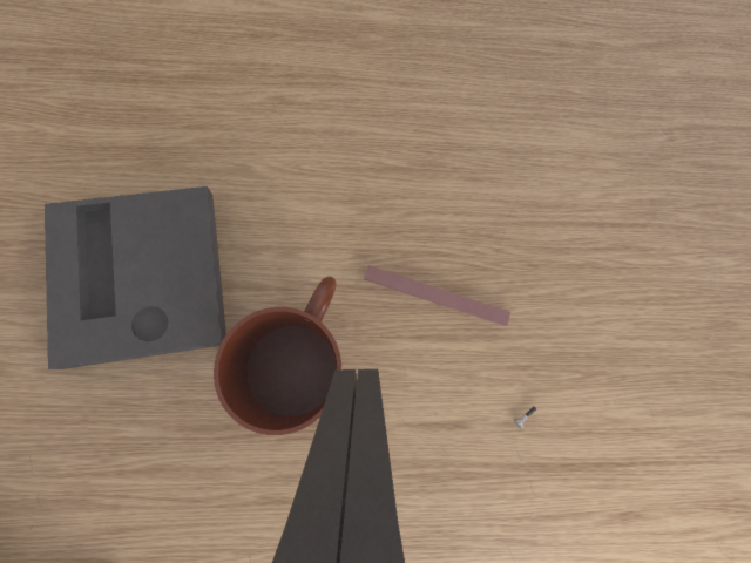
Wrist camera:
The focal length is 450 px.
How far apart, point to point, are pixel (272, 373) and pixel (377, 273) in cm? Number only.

12.4

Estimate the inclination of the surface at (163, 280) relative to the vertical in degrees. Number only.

90

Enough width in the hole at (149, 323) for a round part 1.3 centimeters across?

Yes.

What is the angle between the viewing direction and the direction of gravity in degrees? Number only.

13

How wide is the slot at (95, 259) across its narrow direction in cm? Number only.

2.7

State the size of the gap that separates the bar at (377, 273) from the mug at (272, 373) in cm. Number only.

4.1

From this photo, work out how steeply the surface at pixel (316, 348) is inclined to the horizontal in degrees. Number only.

0

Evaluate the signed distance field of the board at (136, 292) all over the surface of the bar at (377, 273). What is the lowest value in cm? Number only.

12.4

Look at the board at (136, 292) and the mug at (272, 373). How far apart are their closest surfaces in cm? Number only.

1.9

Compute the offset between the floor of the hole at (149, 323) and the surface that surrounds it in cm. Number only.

0.6

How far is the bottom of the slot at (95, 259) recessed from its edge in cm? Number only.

1.5

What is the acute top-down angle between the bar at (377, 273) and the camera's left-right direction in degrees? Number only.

18

